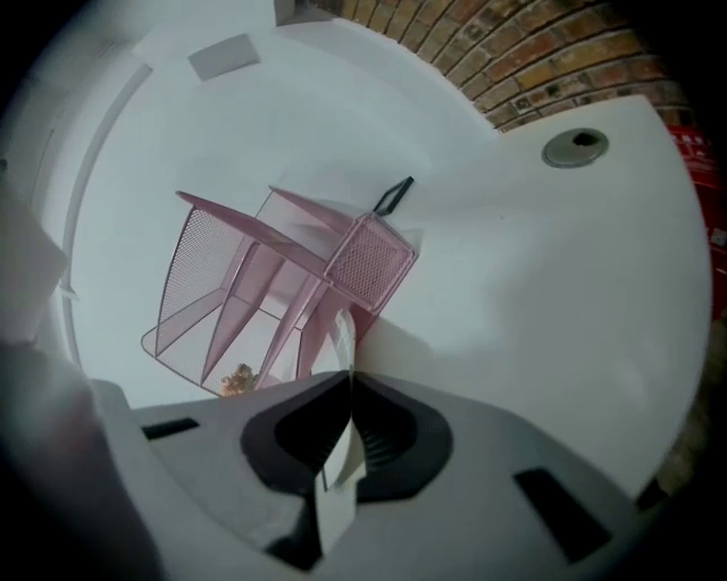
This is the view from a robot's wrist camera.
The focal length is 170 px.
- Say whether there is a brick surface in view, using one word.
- Yes
- I want the one farther from the camera, the spot at [458, 212] or the spot at [423, 145].
- The spot at [423, 145]
- Between the spot at [429, 208] and the organizer at [285, 274], what's the distance, in cm?
- 42.0 centimeters
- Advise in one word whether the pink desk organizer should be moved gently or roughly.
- Gently
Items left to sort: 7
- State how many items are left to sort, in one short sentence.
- There are 7 items left to sort.
- How far off is the organizer at [285, 274] from whoever took this picture, in cm?
- 48.6 centimeters
- Camera distance of the spot at [324, 294], in cm?
- 48.1 centimeters
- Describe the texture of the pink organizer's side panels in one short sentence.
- The side panels have a fine mesh texture full of tiny holes.
